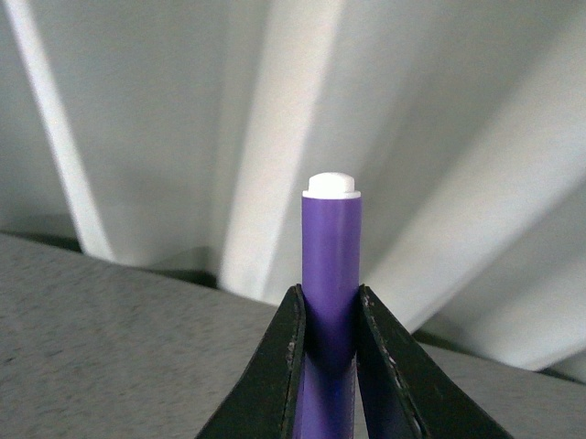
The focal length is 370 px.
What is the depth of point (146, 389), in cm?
28.7
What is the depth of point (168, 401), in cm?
28.5
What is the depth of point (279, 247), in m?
0.299
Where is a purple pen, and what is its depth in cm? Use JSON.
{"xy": [332, 205], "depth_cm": 8.8}
